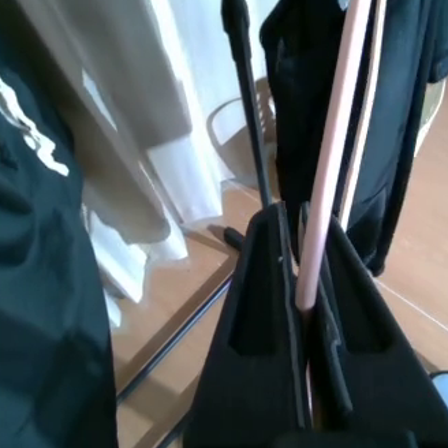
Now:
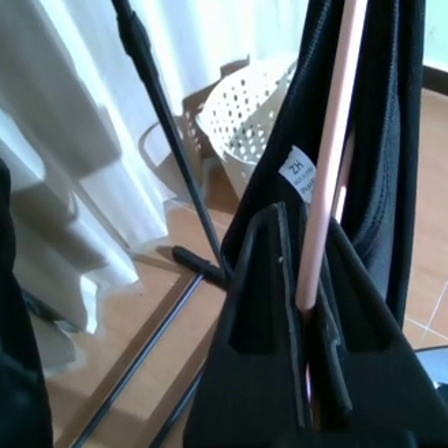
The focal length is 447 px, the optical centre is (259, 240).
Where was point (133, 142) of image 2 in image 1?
[202, 119]
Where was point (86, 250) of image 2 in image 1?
[143, 221]
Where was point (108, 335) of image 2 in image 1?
[152, 306]
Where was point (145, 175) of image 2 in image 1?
[209, 153]
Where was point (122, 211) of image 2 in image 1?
[182, 186]
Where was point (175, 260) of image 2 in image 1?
[225, 240]
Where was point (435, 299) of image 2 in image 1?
out of view
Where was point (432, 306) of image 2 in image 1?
out of view
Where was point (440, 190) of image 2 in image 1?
out of view
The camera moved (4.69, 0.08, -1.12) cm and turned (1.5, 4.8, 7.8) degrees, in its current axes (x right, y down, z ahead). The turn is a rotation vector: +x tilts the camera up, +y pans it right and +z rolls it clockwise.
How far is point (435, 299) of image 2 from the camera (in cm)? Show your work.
In image 1: out of view, so can't triangulate
Depth ≈ 118.9 cm
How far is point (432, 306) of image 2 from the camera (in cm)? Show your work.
In image 1: out of view, so can't triangulate
Depth ≈ 118.0 cm
